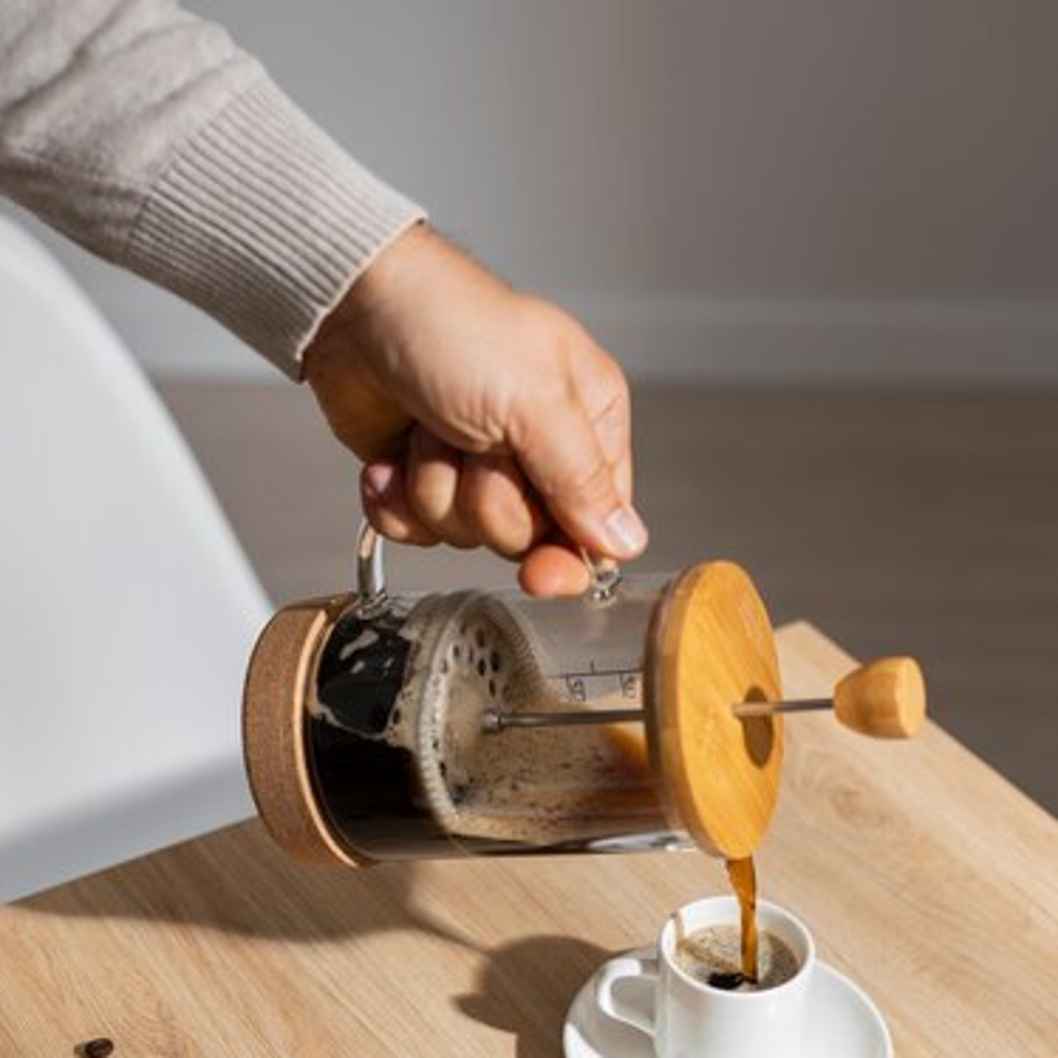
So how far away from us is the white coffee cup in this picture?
around 1141 millimeters

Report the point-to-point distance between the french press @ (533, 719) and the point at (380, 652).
around 58 millimeters

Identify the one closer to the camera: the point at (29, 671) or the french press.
the french press

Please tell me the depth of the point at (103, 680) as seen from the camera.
around 1533 millimeters

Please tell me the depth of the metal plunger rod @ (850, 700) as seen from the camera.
around 1079 millimeters

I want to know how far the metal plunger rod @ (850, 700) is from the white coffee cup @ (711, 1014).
around 130 millimeters

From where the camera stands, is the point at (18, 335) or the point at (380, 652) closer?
the point at (380, 652)

